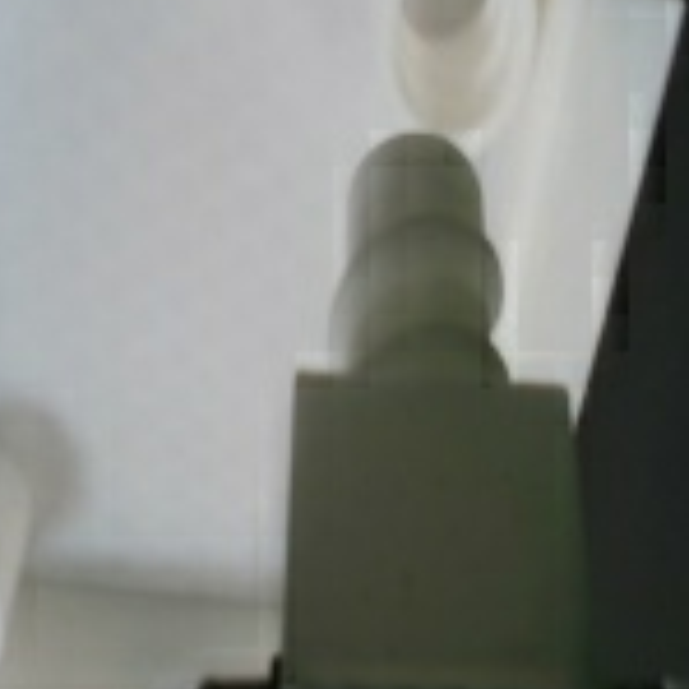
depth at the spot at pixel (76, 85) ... 6.9 inches
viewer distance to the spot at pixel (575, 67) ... 6.0 inches
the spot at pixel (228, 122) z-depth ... 7.1 inches
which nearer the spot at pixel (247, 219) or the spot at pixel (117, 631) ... The spot at pixel (247, 219)
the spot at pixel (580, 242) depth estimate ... 6.6 inches
